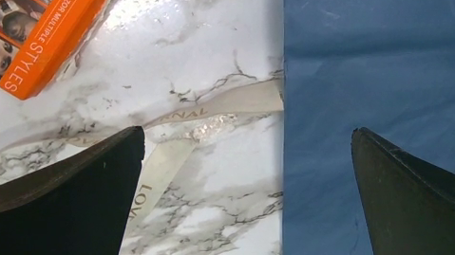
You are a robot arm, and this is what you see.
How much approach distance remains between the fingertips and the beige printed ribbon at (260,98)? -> 9.7cm
